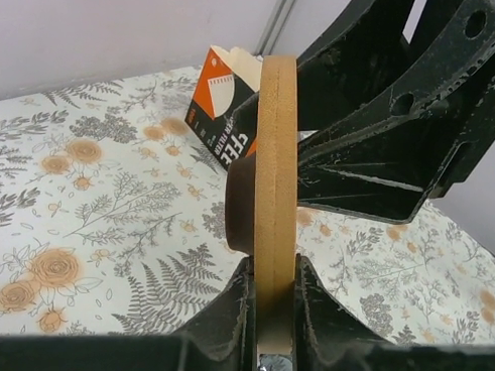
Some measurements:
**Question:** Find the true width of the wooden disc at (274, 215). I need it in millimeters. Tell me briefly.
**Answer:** Close to 11 mm.

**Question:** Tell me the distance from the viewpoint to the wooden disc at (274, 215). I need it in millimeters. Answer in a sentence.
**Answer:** It's 110 mm away.

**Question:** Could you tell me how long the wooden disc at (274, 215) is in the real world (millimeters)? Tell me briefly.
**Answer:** 96 mm.

